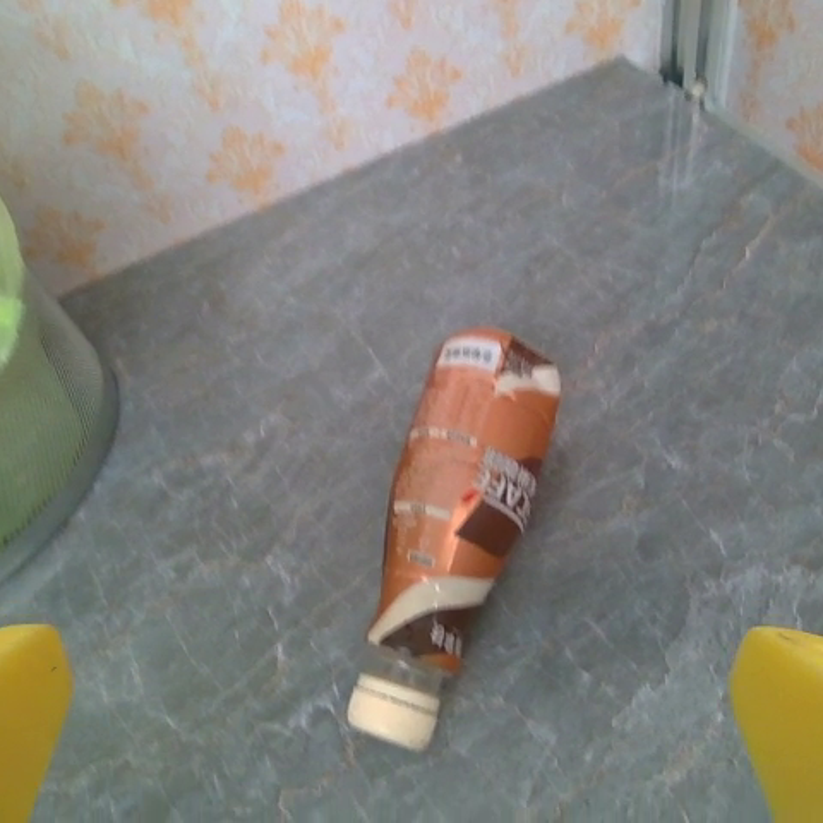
Q: Give the true size of the brown-labelled bottle along its longest axis. Roughly is fine. Answer in a sentence.
A: The estimated length of the brown-labelled bottle is 16 centimetres.
Q: For this image, determine the depth of the brown-labelled bottle. Roughly is fine. Answer in a sentence.
A: In camera coordinates, the brown-labelled bottle has a depth of 25 centimetres.
Q: To pick up the brown-labelled bottle, how wide is it across? Roughly is fine. Answer in a sentence.
A: A grasp on the brown-labelled bottle requires a jaw opening of about 5 centimetres.
